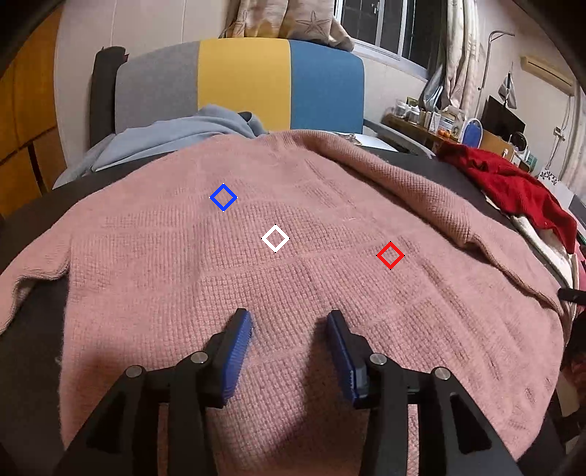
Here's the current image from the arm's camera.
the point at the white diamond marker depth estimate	16.5cm
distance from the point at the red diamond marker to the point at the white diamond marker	9.0cm
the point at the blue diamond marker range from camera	19.9cm
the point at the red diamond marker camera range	16.2cm
